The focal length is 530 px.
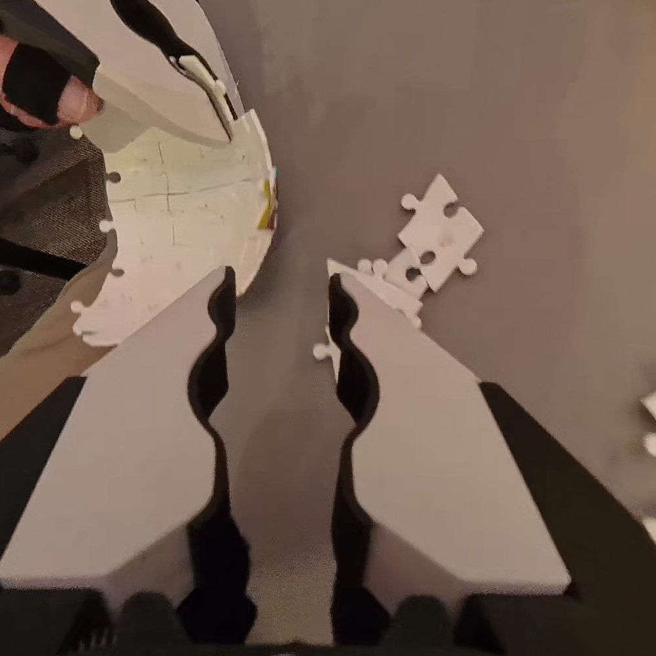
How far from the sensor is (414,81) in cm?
21.5

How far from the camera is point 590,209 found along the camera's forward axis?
0.591ft

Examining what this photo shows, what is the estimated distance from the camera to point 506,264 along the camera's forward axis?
0.189m

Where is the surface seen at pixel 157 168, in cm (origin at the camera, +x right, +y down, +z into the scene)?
(-8.3, -7.7, 24.8)

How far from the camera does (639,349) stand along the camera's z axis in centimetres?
16.9

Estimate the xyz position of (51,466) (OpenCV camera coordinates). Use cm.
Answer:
(-4.1, 2.0, 7.4)

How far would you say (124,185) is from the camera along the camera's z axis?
0.251 m

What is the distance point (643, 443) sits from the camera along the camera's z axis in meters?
0.165

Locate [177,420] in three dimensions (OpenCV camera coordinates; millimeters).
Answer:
(-25, 15, 83)

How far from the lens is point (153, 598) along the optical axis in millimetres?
59

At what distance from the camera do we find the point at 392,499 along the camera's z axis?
0.243 feet

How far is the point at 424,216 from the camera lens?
7.94 inches
